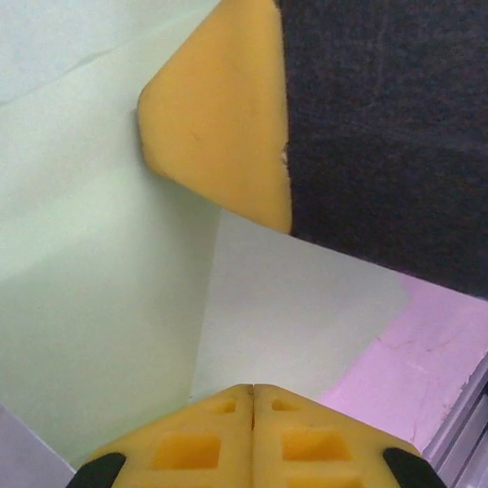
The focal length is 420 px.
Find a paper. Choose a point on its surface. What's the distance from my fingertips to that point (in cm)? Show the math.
Where the fingertips would meet: at (254, 406), depth ≈ 9.4 cm
Paper: at (60, 260), depth ≈ 7.8 cm
Ahead = object depth - fingertip depth = 7.8 - 9.4 = -1.6 cm
Right of the fingertips ≈ -3.7 cm
Down from the fingertips ≈ -3.3 cm
Distance = √(ahead² + right² + down²) = √((-1.6)² + (-3.7)² + (-3.3)²) = 5.2 cm
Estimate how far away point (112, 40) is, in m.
0.078
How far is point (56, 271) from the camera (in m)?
0.077
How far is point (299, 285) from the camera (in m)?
0.121
